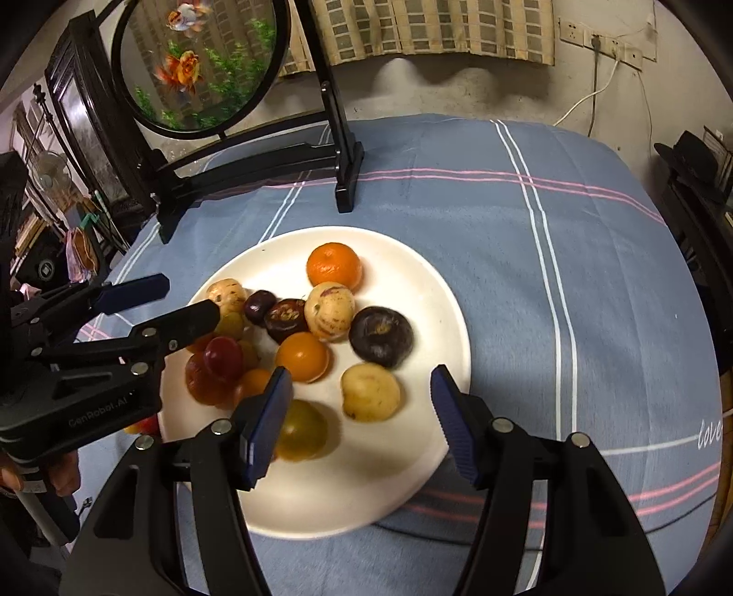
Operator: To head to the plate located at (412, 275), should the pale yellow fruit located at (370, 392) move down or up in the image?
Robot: up
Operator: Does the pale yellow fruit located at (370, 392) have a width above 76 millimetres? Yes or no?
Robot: No.
